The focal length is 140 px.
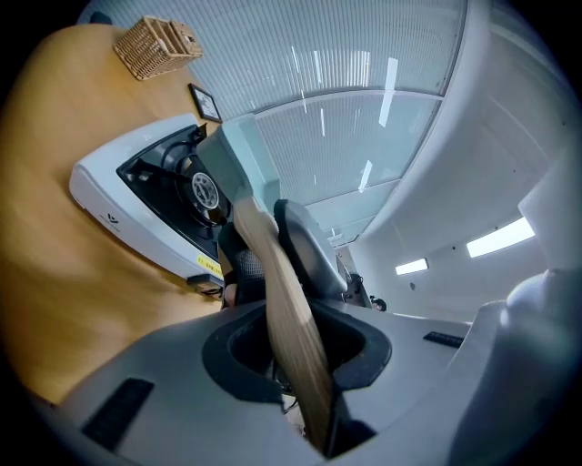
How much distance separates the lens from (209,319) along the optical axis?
0.065m

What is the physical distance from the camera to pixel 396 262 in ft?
9.453

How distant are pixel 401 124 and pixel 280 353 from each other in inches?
55.88

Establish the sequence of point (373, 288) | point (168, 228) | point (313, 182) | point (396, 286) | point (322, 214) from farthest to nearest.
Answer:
point (373, 288)
point (396, 286)
point (322, 214)
point (313, 182)
point (168, 228)

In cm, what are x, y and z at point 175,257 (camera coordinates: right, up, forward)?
(-13.6, -3.0, 13.0)

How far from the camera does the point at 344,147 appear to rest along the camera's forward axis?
3.029 feet

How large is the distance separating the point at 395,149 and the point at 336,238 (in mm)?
2362

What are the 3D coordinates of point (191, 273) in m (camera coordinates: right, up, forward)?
(-0.141, -0.059, 0.163)

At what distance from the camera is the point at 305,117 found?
26.25 inches

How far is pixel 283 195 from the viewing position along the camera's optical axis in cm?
132.9

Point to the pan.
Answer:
(241,159)

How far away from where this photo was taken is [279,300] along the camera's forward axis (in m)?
0.076

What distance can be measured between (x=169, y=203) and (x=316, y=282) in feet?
0.580

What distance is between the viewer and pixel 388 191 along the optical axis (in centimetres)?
168.8

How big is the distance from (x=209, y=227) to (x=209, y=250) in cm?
3.7

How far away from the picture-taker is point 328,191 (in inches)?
56.55

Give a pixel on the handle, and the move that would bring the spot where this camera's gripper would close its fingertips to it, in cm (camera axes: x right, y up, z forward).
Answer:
(281,281), offset (-1.5, 2.3, -3.0)

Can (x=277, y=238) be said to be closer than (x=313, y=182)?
Yes

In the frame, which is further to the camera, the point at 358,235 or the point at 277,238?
the point at 358,235
